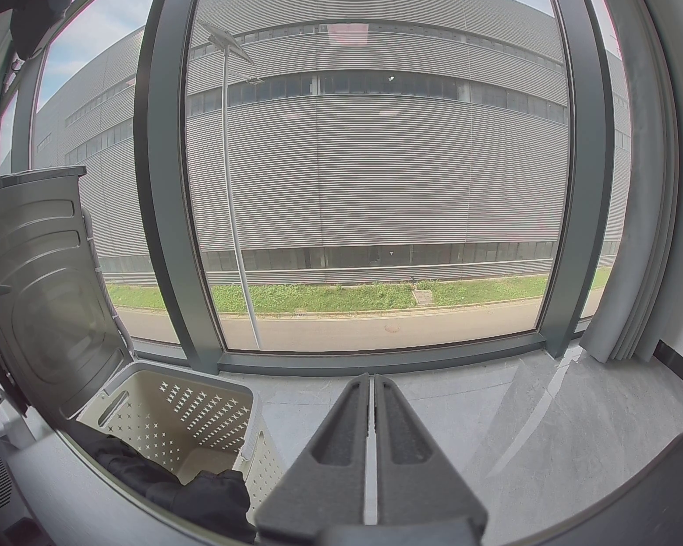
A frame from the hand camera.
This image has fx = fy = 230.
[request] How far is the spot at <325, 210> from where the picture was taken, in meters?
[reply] Approximately 0.686 m.
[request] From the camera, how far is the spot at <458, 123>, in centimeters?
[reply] 55.4 cm from the camera.
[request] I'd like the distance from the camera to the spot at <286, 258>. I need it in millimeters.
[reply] Looks like 756 mm.
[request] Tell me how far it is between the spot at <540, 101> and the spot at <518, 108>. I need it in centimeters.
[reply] 11.6 cm or so.
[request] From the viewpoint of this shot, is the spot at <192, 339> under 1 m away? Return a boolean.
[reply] True
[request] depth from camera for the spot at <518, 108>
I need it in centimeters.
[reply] I'd estimate 50.5 cm.
